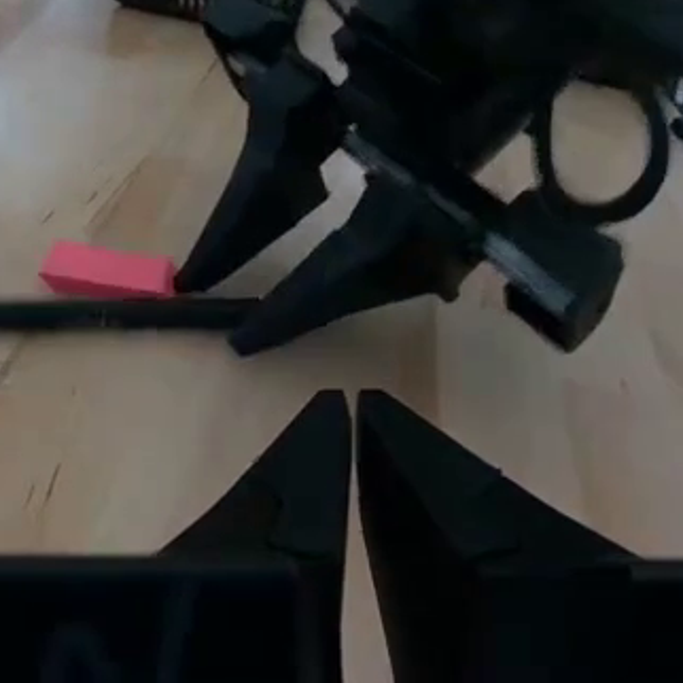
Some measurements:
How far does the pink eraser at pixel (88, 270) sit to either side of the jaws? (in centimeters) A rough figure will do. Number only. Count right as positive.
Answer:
-9
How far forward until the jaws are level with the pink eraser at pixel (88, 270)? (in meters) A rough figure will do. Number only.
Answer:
0.14
